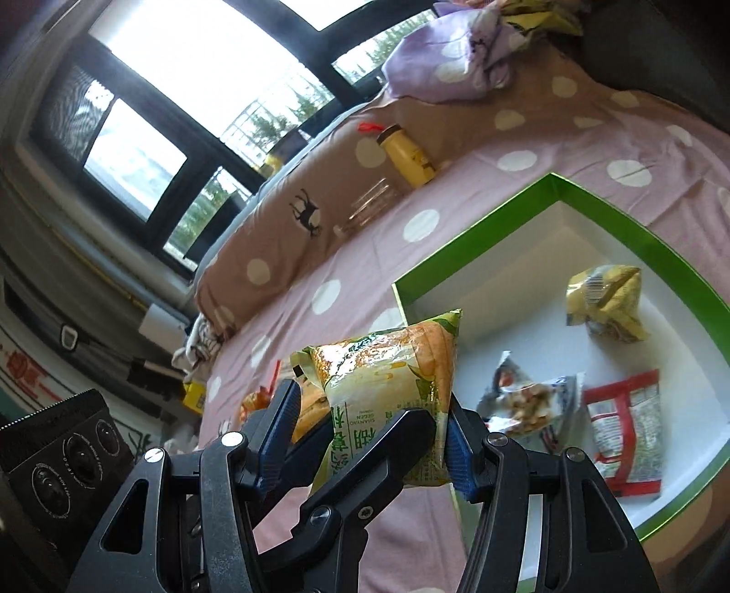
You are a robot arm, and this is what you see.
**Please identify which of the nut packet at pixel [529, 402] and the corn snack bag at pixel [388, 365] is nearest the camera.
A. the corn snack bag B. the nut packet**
A

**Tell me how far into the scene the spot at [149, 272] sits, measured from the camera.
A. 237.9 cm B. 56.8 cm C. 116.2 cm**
C

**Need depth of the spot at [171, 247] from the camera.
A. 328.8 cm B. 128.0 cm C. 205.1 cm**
B

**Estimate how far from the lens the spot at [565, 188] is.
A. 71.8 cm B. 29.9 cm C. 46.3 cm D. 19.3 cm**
D

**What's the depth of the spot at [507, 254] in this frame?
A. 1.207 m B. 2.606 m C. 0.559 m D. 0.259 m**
D

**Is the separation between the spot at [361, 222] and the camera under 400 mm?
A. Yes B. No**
B

